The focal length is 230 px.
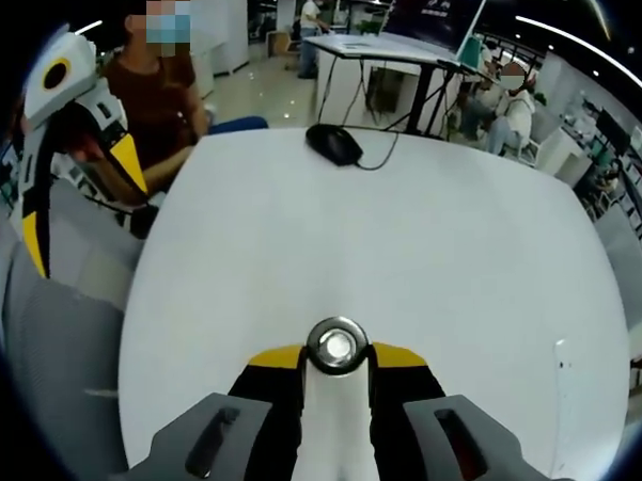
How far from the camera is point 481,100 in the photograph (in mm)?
1270

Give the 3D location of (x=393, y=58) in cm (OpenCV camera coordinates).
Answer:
(12.0, -31.8, 28.2)

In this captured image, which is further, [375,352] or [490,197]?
[490,197]

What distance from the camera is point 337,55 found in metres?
0.29

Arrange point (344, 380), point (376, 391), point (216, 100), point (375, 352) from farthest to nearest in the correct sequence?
point (216, 100) → point (344, 380) → point (375, 352) → point (376, 391)

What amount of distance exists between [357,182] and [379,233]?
90mm

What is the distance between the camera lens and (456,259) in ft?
0.80

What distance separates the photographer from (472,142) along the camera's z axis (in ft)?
5.17

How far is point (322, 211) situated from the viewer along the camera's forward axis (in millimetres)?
280

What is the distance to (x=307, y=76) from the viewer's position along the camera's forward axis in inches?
112.15

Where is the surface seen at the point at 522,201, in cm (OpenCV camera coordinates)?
(41.9, -8.7, 32.7)

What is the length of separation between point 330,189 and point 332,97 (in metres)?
1.75

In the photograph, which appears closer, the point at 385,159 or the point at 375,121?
the point at 385,159

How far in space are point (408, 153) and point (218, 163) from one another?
0.33 meters

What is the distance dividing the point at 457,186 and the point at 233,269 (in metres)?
0.36

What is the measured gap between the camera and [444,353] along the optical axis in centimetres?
18.2

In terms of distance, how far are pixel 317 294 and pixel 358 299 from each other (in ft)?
0.13

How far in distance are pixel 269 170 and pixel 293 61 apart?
15.542ft

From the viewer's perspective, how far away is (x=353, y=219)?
0.28 m

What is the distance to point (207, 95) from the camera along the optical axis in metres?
2.56

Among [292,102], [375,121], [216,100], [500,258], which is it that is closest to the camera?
[500,258]

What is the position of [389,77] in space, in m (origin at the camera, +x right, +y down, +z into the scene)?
(0.670, -1.671, 1.789)

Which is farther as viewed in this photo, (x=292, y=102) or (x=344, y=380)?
(x=292, y=102)
